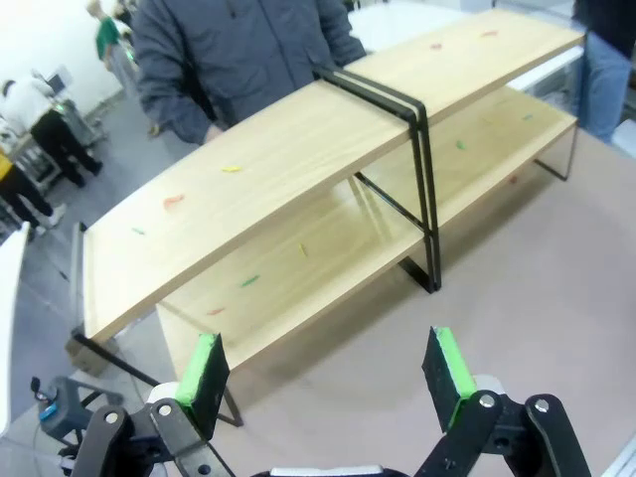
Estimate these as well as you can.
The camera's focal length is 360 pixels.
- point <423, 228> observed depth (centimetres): 47.0
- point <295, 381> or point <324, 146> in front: point <324, 146>
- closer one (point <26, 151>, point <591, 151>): point <591, 151>
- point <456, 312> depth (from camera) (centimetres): 56.4
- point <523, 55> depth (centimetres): 38.9
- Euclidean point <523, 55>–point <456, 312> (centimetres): 41.3
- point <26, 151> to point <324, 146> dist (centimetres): 413.1
